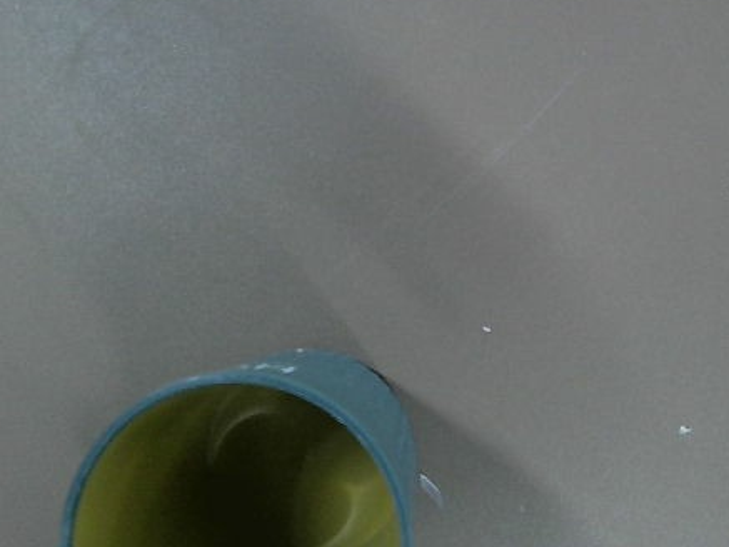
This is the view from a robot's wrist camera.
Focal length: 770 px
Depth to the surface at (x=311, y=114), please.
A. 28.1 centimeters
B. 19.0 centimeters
A
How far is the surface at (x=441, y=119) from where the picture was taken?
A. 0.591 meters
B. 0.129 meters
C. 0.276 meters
C
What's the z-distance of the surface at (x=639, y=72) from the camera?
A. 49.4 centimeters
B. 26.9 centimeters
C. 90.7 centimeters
B
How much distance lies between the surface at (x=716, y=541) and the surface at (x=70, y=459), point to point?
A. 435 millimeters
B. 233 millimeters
B
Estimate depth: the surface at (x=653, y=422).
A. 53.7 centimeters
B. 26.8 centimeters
B
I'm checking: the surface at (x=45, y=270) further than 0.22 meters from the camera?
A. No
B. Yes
B
